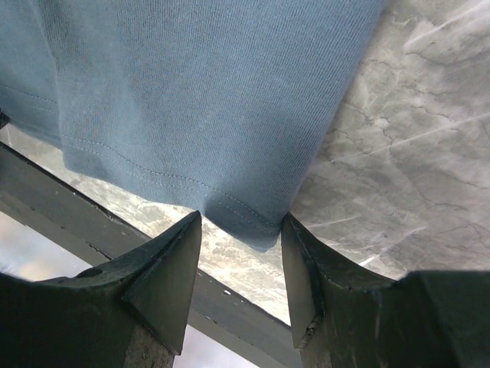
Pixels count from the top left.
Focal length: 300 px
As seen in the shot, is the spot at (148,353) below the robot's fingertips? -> yes
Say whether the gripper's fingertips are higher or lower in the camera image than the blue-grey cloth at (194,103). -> lower
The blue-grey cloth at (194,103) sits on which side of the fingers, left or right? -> left
